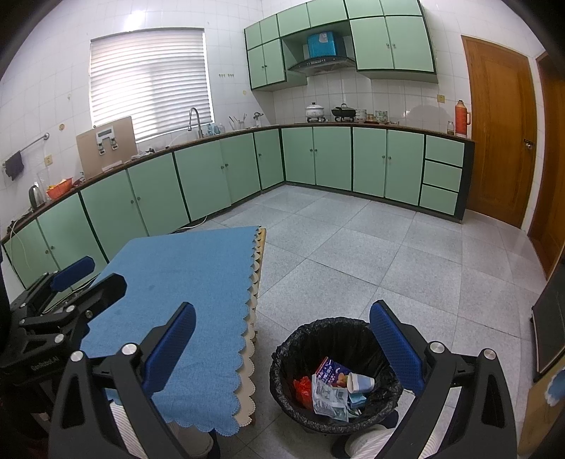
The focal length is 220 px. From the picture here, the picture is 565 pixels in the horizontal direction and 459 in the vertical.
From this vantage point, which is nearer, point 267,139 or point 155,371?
point 155,371

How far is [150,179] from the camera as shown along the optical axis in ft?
4.934

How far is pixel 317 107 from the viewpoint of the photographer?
2212mm

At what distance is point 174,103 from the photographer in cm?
182.2

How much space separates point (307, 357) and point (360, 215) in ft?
4.912

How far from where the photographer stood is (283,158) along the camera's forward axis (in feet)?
8.574

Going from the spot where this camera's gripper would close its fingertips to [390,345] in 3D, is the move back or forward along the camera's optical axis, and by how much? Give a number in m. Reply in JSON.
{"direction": "back", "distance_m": 0.043}

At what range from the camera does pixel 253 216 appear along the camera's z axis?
2.032m

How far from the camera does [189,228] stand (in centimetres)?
192.6

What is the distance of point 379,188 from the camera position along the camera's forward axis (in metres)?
1.977

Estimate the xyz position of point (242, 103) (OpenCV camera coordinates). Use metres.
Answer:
(-0.545, -1.854, 2.486)

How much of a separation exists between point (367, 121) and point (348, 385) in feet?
7.233

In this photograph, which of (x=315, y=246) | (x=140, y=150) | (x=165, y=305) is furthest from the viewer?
(x=140, y=150)

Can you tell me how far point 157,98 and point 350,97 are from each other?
2239mm

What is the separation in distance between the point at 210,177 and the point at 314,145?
3.876 feet

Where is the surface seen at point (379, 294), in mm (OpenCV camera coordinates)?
(511, 285, 1045)

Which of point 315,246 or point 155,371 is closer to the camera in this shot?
point 155,371

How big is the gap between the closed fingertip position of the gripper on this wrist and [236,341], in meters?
0.258

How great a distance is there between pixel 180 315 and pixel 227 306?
33.0 cm

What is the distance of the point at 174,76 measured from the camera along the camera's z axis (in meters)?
1.675

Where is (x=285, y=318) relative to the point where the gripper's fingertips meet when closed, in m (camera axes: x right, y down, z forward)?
(0.013, 0.336, 0.859)

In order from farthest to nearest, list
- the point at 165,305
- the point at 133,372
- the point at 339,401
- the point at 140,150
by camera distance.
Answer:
the point at 140,150 → the point at 339,401 → the point at 165,305 → the point at 133,372

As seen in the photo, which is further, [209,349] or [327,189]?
[327,189]

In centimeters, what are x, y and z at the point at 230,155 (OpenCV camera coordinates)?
(-52.7, -85.8, 202.7)

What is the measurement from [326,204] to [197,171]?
1274mm

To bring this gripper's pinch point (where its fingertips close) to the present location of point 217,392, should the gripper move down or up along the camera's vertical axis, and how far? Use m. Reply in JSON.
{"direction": "down", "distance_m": 0.190}

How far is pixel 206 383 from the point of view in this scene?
267mm
